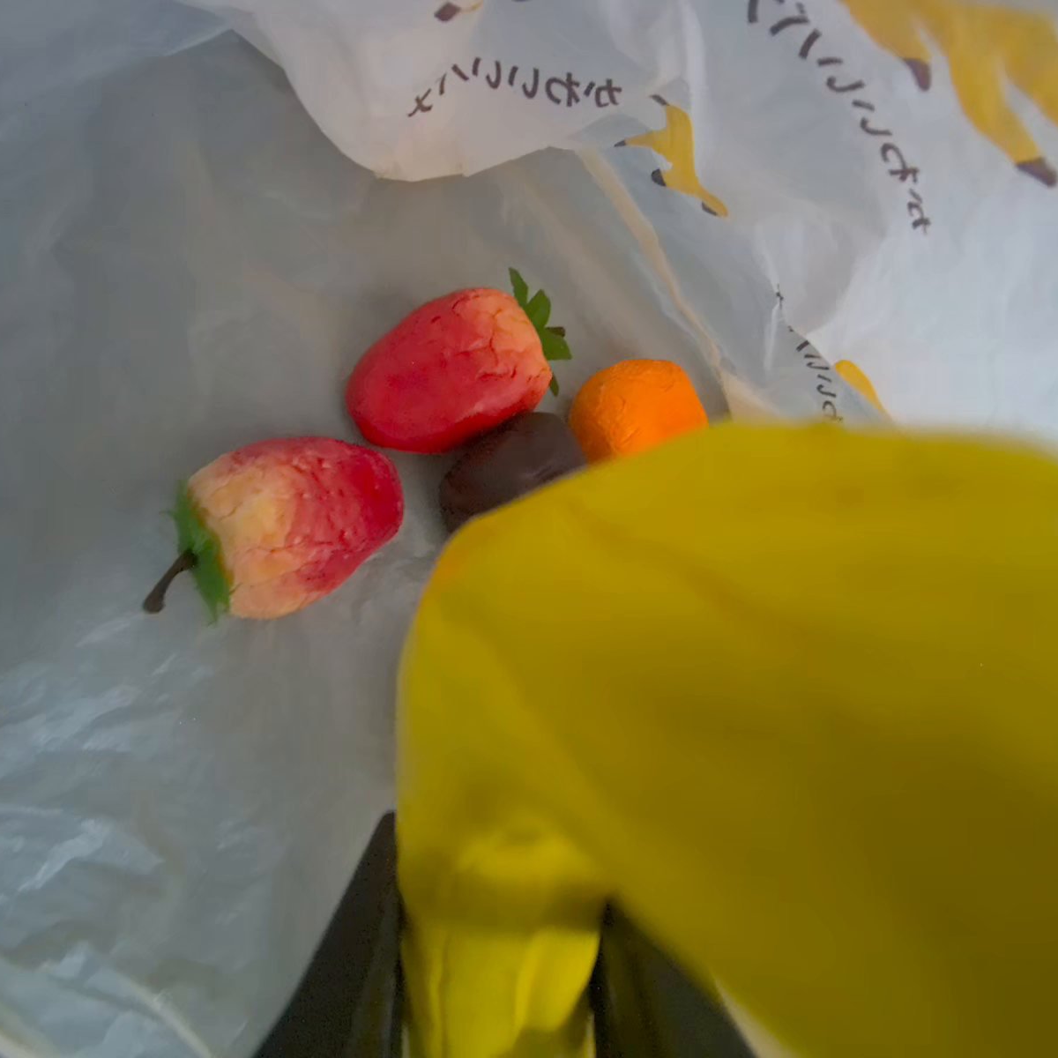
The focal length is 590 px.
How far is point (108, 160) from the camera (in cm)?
19.9
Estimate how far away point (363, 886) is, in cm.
7.7
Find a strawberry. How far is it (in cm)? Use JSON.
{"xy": [288, 512], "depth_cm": 17.3}
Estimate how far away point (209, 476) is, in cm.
17.3
